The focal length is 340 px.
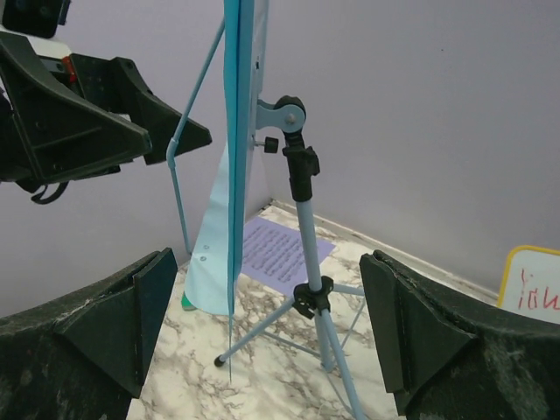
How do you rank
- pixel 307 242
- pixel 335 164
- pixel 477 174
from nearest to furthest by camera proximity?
pixel 307 242 → pixel 477 174 → pixel 335 164

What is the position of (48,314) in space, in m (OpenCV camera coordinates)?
(-0.055, 0.024, 0.079)

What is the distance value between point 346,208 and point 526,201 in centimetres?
44.1

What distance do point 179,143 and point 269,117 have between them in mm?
93

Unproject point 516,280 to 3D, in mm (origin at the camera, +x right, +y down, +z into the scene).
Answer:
(358, 104, 518)

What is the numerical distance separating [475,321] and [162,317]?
10.8 cm

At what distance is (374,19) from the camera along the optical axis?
610mm

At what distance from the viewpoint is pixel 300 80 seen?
821 millimetres

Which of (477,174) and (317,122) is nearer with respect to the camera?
(477,174)

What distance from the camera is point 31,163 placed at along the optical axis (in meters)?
0.24

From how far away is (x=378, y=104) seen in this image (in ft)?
2.31

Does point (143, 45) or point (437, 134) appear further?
point (143, 45)

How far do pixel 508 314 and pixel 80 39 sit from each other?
822mm

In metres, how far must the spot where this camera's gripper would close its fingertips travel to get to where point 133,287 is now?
0.06

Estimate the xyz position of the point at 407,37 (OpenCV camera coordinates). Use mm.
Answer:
(214, -302, 584)

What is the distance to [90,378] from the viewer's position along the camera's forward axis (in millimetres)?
84

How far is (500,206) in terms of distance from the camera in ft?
2.09

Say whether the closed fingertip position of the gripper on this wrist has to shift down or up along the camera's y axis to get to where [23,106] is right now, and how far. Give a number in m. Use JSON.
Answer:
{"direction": "up", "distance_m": 0.090}

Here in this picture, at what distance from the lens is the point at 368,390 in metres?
0.62

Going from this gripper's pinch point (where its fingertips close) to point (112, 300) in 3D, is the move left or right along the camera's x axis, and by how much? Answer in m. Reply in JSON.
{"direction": "left", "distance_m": 0.041}

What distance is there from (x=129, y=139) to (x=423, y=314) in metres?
0.21

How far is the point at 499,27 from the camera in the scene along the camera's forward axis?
487 millimetres

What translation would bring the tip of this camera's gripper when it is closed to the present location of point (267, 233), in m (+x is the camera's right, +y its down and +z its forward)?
(-0.040, 0.042, 0.877)

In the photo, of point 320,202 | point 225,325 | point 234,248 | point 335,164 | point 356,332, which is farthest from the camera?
point 320,202

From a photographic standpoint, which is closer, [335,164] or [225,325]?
[225,325]

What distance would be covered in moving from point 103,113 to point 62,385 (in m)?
0.20

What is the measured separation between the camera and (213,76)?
0.91 meters
